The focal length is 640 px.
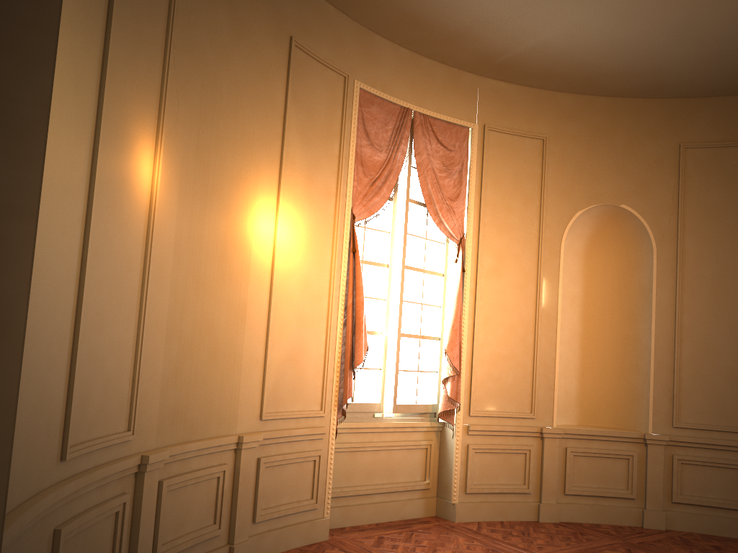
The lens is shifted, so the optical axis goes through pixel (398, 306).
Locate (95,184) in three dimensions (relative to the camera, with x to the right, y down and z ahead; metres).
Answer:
(-1.24, -0.50, 2.62)

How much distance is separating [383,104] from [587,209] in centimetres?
233

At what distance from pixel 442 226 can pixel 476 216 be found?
385 mm

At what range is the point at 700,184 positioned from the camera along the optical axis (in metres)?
6.34

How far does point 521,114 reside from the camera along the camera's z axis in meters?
6.38

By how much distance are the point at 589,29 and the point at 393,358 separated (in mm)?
3226

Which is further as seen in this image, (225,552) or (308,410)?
(308,410)

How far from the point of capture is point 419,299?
598 cm

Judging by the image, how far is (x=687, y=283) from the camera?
6.28 m

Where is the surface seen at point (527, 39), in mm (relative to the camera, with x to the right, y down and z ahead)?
(1113, -2296, 5496)

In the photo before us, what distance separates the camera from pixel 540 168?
21.0ft

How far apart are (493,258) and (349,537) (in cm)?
286

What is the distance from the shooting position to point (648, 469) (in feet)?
20.1

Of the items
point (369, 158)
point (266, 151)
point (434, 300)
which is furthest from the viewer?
point (434, 300)

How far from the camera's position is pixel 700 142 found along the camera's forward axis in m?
6.37

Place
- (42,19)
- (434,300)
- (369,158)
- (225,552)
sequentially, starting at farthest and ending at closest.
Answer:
(434,300)
(369,158)
(225,552)
(42,19)

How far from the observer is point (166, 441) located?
358 cm

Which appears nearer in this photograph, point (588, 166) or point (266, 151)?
point (266, 151)

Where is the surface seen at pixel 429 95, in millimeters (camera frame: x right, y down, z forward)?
(285, -1958, 5937)

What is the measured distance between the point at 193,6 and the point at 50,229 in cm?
202

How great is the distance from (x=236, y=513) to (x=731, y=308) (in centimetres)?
488

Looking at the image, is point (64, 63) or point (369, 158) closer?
point (64, 63)

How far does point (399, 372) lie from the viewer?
18.9ft
